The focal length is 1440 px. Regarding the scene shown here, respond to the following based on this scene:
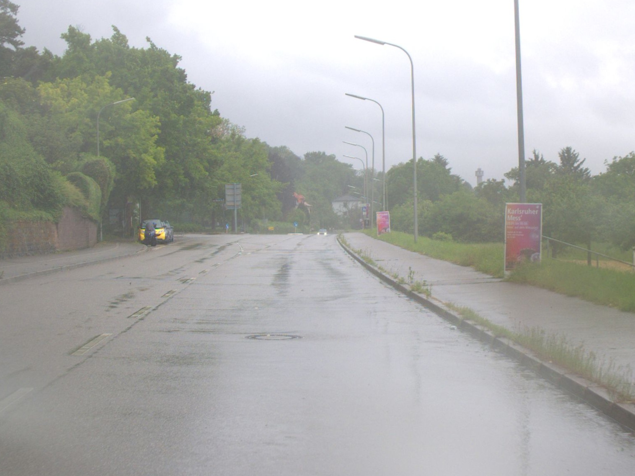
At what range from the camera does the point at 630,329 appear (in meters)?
17.4

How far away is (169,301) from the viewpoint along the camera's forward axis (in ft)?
86.1

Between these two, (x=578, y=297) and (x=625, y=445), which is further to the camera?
(x=578, y=297)

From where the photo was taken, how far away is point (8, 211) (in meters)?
47.7

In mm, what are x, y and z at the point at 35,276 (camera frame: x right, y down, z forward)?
(-7057, 957, 35830)

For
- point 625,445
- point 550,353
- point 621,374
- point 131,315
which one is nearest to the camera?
point 625,445

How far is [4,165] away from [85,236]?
43.0 ft

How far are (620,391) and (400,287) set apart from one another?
2034 cm

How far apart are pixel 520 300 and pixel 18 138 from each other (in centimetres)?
3597

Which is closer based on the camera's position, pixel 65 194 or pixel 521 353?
pixel 521 353

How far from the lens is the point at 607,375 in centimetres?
1213

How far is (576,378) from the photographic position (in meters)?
12.9

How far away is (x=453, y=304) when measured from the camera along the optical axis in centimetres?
2359

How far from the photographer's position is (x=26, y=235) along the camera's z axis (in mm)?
50162

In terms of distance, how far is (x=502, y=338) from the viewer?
667 inches

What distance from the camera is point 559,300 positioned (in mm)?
23199

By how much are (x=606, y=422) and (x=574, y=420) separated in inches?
9.6

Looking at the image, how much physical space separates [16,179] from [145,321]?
3225 centimetres

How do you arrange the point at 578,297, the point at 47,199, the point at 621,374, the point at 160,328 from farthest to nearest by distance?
the point at 47,199 > the point at 578,297 > the point at 160,328 > the point at 621,374

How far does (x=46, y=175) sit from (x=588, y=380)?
151 ft

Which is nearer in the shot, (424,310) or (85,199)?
(424,310)

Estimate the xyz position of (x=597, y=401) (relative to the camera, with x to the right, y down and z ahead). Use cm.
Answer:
(231, 134, 1188)

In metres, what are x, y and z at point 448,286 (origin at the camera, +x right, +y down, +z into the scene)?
(2.63, 0.97, 28.75)
